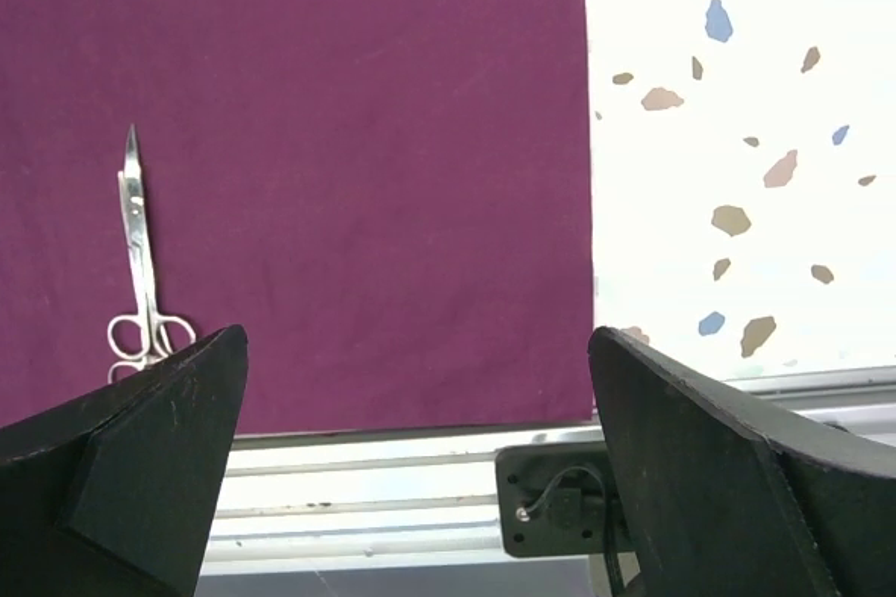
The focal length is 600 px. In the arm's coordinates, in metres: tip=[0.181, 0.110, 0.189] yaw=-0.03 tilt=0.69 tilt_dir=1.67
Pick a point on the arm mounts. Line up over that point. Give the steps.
Arm mounts: at (563, 497)
Spot straight below the gripper: (456, 241)
Gap right in the picture: about 0.064 m
Gap up in the picture: about -0.151 m
Picture right, in the arm's axes = (cos(yaw), sin(yaw)) = (cos(-0.03), sin(-0.03)) = (1.000, -0.030)
Picture up, in the arm's axes = (-sin(yaw), cos(yaw)) = (0.030, 1.000)
Move = gap right * picture right + gap up * picture up = 0.064 * (1.000, -0.030) + (-0.151) * (0.030, 1.000) = (0.059, -0.153) m
Goal = tip + move = (0.181, 0.110) + (0.059, -0.153) = (0.240, -0.043) m
Length of the move = sqrt(0.059^2 + (-0.153)^2) = 0.164 m
Lined up before moving (within 0.02 m)? 0.164 >= 0.02, so no
